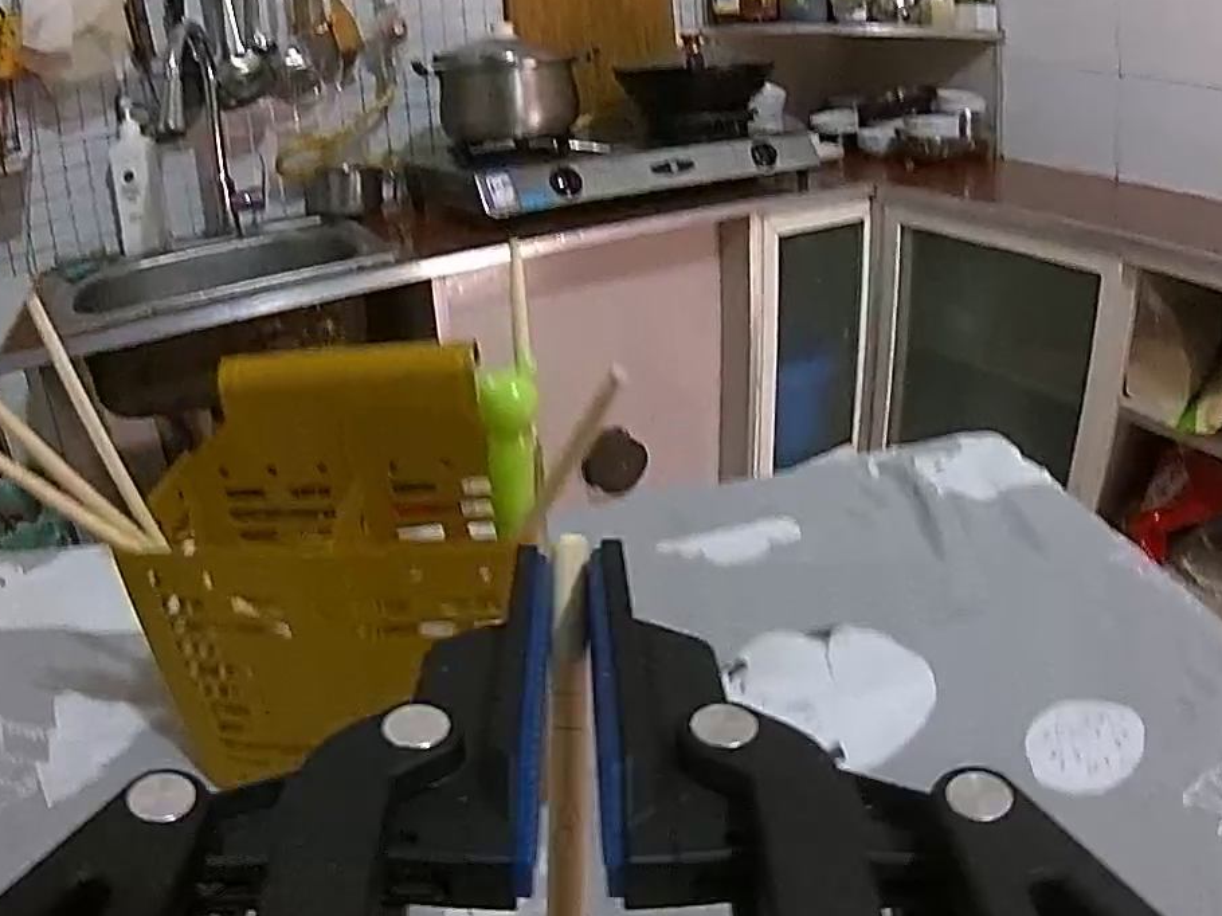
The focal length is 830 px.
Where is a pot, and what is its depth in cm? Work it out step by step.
Location: (504, 89)
Edges: (439, 94), (576, 82)
Apparent size = sqrt((576 - 439)^2 + (94 - 82)^2) = 138 px
Physical size ≈ 23.0 cm
Depth = focal length * physical size / apparent size = 830 * 23.0 / 138 = 138.3 cm
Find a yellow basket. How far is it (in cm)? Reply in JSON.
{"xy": [265, 562], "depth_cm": 25.0}
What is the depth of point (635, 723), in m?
0.079
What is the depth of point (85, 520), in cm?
24.1
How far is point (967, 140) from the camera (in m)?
1.679
